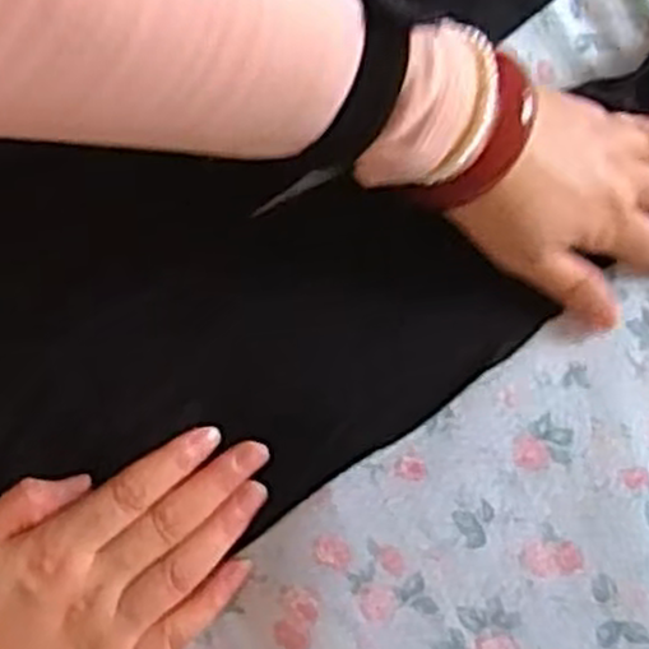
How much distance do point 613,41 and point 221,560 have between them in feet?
1.011

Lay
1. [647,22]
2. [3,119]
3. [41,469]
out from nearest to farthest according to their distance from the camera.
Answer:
[3,119], [41,469], [647,22]

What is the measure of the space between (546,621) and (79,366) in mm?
222

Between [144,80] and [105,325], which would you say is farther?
[105,325]

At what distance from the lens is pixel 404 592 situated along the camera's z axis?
1.356ft

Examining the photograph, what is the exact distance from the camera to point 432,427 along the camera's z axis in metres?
0.426

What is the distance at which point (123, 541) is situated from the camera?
0.400 meters

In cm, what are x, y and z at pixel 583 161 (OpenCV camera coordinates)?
(10.8, -7.0, 41.9)

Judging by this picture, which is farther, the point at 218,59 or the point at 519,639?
the point at 519,639

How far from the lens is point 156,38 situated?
27.5cm

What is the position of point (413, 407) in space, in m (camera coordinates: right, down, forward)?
(0.037, 0.035, 0.426)

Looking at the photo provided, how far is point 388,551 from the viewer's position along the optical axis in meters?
0.415

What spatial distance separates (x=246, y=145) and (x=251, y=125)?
1.2cm

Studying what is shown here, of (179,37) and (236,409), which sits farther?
(236,409)

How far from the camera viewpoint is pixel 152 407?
42.3cm

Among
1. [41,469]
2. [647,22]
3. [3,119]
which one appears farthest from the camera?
[647,22]

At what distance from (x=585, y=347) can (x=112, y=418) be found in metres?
0.212

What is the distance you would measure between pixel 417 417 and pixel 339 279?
0.223 ft

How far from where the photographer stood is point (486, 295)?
440 mm

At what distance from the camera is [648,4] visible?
47.9cm

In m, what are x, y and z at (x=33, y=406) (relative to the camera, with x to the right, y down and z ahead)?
(-0.129, 0.036, 0.416)

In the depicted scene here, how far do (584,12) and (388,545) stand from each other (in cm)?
27.1

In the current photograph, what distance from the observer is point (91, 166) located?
0.413 metres
